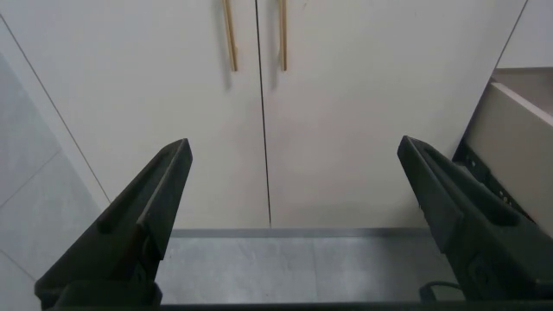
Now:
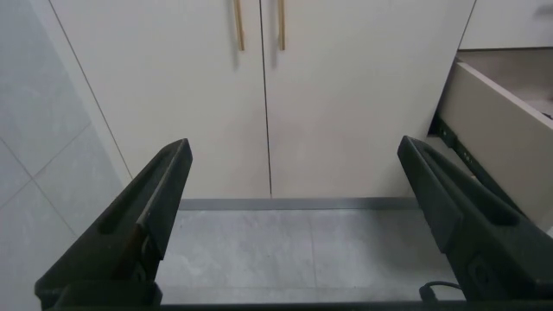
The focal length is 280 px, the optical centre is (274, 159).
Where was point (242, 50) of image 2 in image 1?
[235, 71]
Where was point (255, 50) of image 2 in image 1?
[251, 69]
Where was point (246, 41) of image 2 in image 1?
[240, 60]
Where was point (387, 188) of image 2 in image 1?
[400, 219]
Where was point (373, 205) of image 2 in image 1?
[383, 232]
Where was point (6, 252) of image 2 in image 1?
out of view
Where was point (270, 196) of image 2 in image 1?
[269, 226]
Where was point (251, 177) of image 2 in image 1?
[248, 206]
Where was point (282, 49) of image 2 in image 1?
[283, 69]
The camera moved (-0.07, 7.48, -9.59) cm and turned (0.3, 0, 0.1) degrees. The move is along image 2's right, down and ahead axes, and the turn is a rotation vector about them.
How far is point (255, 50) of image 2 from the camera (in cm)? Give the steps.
Match in image 1: (251, 69)
Lens distortion: small
Without the rotation = (251, 69) rotated by (-0.3, 0, -0.1) degrees = (251, 71)
Disparity in y = 71 - 50 = 21 px
Pixels from centre = 71 - 159 = -88 px
Depth = (focal length * move down - pixels from centre * move ahead) / disparity = (280 * 7.48 - (-88) * (-9.59)) / 21 = (2094.4 - 843.92) / 21 = 1250.48 / 21 = 59.5 cm
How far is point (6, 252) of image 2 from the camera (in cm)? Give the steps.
Match in image 1: out of view, so can't triangulate
Depth: about 46.1 cm
